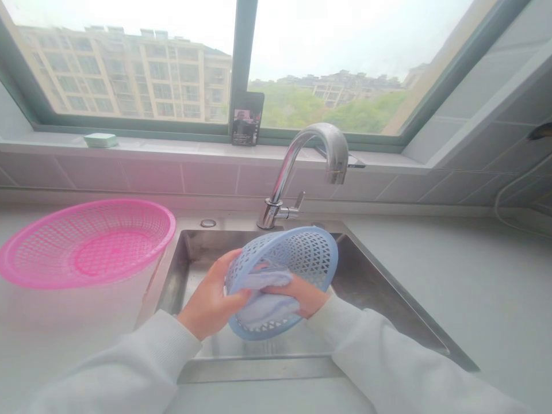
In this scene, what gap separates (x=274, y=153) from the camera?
50.5 cm

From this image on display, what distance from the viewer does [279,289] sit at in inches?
10.89

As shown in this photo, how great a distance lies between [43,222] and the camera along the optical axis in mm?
266

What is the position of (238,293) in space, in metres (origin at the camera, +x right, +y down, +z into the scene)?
(-0.049, 0.149, 0.229)

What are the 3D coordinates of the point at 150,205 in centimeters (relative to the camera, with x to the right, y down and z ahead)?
(-29.5, -0.6, 37.6)

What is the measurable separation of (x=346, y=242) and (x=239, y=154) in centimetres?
42.9

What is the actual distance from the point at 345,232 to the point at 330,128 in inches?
16.03

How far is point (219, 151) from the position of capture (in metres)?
0.46

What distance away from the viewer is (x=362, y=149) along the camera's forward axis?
2.262 feet

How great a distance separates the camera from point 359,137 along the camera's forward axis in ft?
2.21

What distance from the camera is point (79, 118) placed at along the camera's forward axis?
0.41 meters

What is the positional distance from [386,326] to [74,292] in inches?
19.24

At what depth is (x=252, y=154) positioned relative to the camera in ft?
1.58

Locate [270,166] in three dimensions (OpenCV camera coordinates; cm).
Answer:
(-1.8, -14.5, 49.9)

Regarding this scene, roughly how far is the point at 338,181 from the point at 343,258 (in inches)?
15.99

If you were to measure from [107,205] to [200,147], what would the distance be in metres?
0.31

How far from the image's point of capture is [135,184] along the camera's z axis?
438 mm
